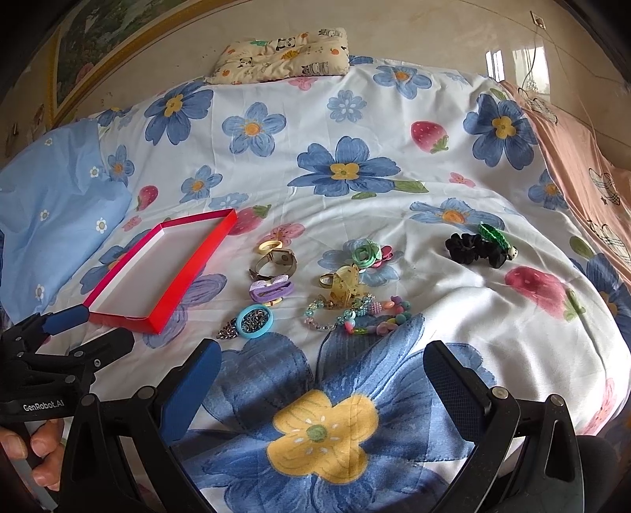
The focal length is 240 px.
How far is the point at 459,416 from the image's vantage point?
68mm

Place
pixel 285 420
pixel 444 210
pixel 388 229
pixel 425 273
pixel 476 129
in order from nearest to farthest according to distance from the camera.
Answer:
pixel 285 420 → pixel 425 273 → pixel 388 229 → pixel 444 210 → pixel 476 129

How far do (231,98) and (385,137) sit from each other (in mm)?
462

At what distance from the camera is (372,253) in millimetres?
295

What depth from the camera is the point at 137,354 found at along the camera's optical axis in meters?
0.211

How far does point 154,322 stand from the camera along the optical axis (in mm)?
223

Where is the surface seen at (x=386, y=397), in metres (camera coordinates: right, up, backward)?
(0.048, -0.092, -0.155)

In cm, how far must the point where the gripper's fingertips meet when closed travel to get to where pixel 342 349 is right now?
7.4

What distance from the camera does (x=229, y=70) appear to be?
52.5 cm

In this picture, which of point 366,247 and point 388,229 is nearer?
point 366,247

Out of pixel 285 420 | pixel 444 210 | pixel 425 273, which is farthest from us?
pixel 444 210

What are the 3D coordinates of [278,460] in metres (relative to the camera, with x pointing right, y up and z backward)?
(-0.029, -0.132, -0.129)

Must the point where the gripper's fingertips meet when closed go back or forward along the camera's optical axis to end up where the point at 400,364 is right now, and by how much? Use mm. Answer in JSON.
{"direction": "forward", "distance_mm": 39}

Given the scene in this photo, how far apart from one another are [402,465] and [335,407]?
65mm

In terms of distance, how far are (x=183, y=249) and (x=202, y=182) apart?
34.5 centimetres

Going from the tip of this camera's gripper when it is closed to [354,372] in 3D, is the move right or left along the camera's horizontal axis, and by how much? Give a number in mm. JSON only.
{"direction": "right", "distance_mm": 22}

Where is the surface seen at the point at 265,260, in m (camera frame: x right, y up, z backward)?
(-0.079, 0.015, -0.345)

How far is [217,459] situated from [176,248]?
390 mm

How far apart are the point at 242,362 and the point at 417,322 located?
0.152m

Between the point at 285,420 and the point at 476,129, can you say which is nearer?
the point at 285,420

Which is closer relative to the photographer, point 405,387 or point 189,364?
point 189,364

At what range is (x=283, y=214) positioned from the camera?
46.9 cm

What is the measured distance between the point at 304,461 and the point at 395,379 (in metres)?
0.090

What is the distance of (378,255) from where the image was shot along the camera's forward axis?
0.949 feet

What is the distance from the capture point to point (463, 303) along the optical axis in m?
0.201

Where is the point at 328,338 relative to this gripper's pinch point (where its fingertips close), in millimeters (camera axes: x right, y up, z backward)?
(6, -22, -76)

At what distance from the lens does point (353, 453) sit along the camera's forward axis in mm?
128
